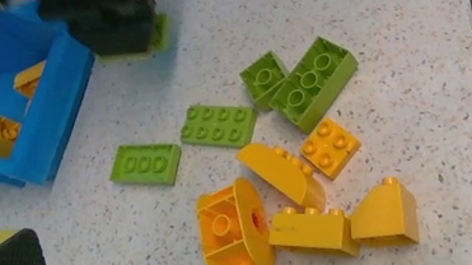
- If someone looks at a mirrored copy of this photo, which side, right or left, should they search for the orange lego at (331,147)?
- left
- When a scanner sweeps this picture from top to bottom, does it reach the lime-green lego at (308,91) earlier than the orange lego at (331,147)?
- yes
- Does hugging the left side of the frame give less or more clearance from the lime-green lego at (308,91) than hugging the right side?
- more
